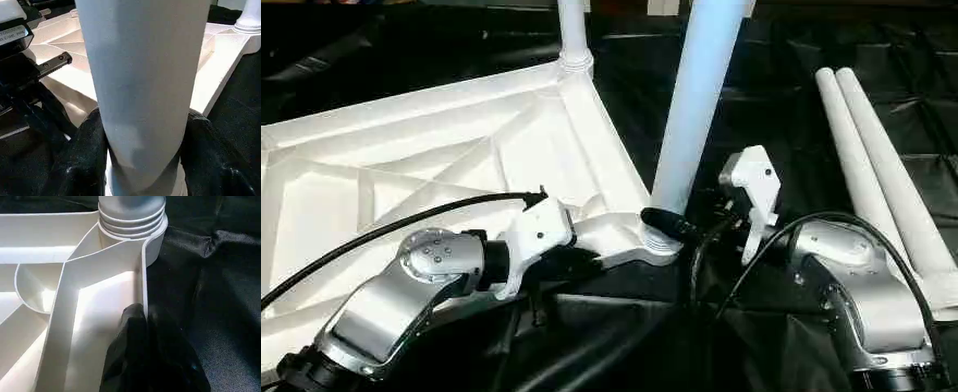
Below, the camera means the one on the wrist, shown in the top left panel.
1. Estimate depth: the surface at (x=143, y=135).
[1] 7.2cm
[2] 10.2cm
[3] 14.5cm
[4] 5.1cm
[1]
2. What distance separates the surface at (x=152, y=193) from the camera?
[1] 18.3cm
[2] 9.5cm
[2]
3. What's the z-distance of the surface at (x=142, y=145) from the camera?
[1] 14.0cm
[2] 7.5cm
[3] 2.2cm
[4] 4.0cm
[2]
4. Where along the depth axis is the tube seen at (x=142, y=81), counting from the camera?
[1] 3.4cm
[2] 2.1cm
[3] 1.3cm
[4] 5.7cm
[4]
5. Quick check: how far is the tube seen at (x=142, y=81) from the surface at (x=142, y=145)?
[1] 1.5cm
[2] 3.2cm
[2]
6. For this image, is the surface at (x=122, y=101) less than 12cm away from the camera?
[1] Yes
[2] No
[1]
